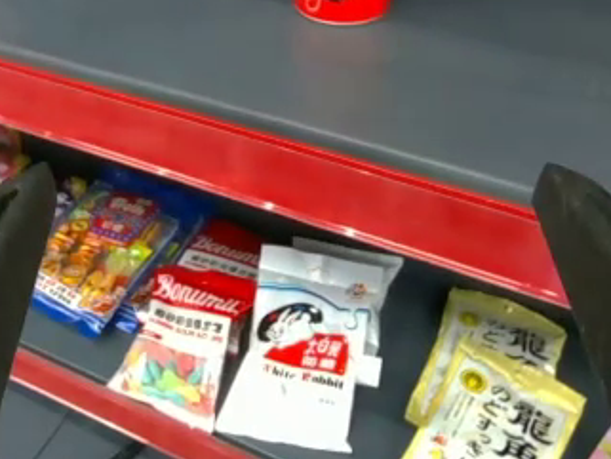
- How far away from the viewer does the shelf near column 206, row 132 sit? Give it in centimeters.
- Close to 34 cm.
- Report the depth value at pixel column 217, row 12. Give it in centimeters.
- Roughly 44 cm from the viewpoint.
- closer to camera: pixel column 197, row 90 or pixel column 231, row 267?
- Should be pixel column 197, row 90.
